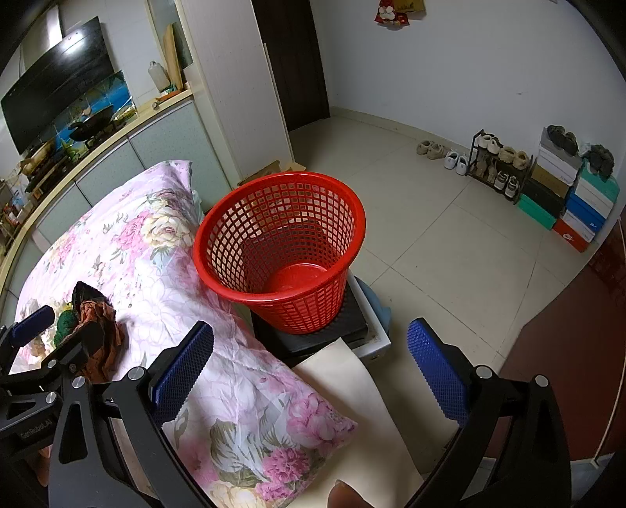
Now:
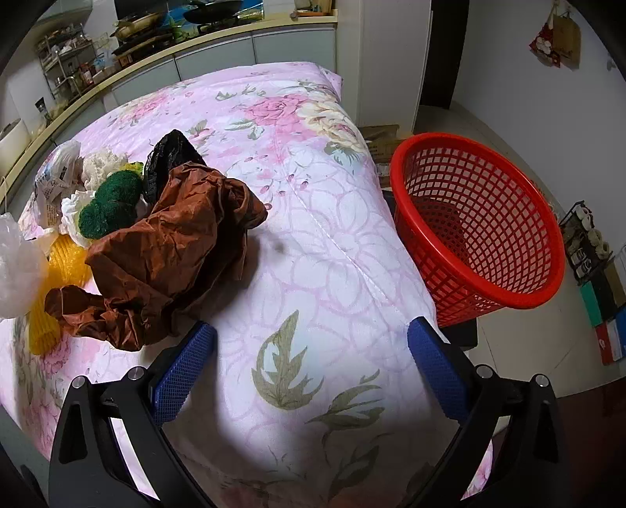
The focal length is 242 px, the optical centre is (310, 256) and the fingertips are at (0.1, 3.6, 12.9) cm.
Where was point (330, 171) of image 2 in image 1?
[149, 272]
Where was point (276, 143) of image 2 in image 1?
[131, 262]
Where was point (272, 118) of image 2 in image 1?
[129, 242]
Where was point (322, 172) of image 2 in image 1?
[146, 275]
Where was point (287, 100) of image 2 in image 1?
[138, 220]
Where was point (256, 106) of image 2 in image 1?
[122, 234]
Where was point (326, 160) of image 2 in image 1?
[148, 265]
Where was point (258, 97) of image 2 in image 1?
[123, 224]
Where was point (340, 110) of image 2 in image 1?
[168, 212]
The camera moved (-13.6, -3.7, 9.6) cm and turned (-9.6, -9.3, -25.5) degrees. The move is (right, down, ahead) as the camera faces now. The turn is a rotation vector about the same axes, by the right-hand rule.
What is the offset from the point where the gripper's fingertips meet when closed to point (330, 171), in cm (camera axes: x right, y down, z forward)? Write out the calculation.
Match in image 1: (149, 272)
Lens distortion: too large to triangulate
Depth ≈ 14.9 cm
Right of the camera ≈ 1.3 cm
Down from the camera ≈ -5.5 cm
Offset = (right, down, depth) − fingertips = (1.3, -5.5, 14.9) − (0.1, 3.6, 12.9) = (1.2, -9.1, 2.0) cm
Would the fingertips close on that exact spot? no
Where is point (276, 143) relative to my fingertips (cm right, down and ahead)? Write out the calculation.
Match in image 1: (131, 262)
Lens distortion: too large to triangulate
Depth ≈ 17.8 cm
Right of the camera ≈ -2.7 cm
Down from the camera ≈ -9.1 cm
Offset = (right, down, depth) − fingertips = (-2.7, -9.1, 17.8) − (0.1, 3.6, 12.9) = (-2.8, -12.7, 4.9) cm
Would the fingertips close on that exact spot? no
